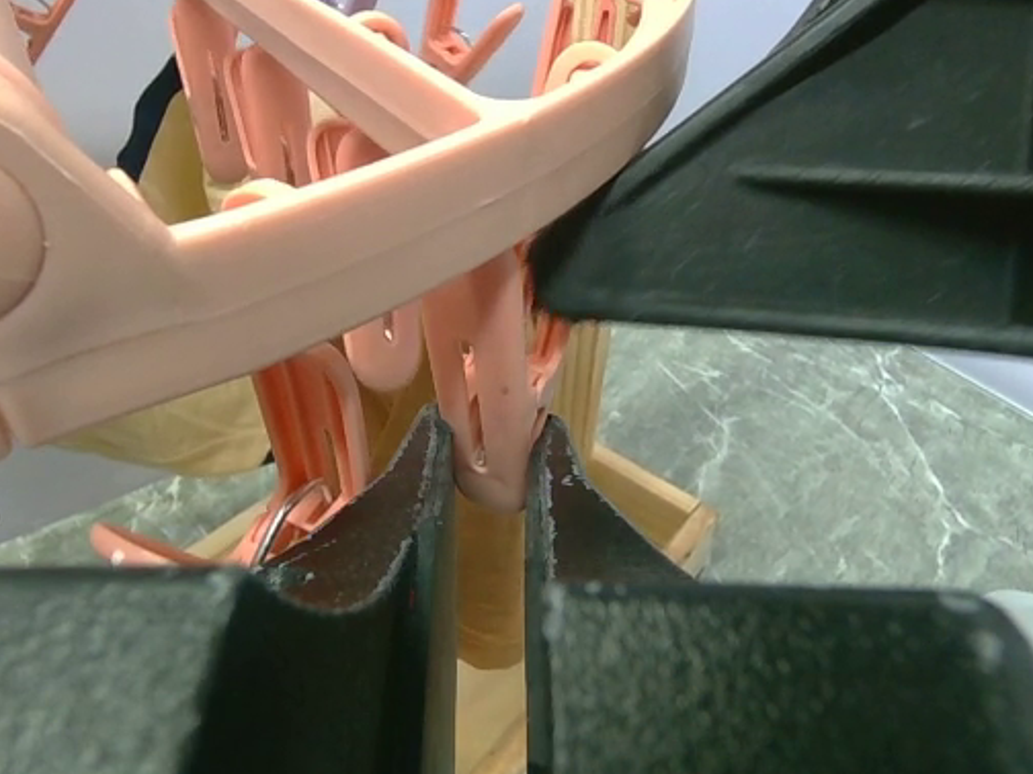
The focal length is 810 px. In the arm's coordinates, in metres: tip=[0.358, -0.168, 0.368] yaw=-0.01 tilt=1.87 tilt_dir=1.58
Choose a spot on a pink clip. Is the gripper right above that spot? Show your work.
Pink clip: at (499, 371)
Where the gripper would land: below the picture
Gap right in the picture ≈ -0.001 m
Gap up in the picture ≈ -0.015 m, after correcting for the viewing angle (in raw pixels, the point is above the landing spot)
Picture right, in the arm's axes = (cos(yaw), sin(yaw)) = (cos(-0.01), sin(-0.01)) = (1.000, -0.010)
Picture up, in the arm's axes = (-sin(yaw), cos(yaw)) = (0.010, 1.000)
Move = gap right × picture right + gap up × picture up = -0.001 × (1.000, -0.010) + (-0.015) × (0.010, 1.000) = (-0.001, -0.015) m
Target = tip + move = (0.358, -0.168) + (-0.001, -0.015) = (0.357, -0.183) m
Length of the move = √((-0.001)² + (-0.015)²) = 0.015 m
Lined up (within 0.02 m)? 0.015 < 0.02, so yes
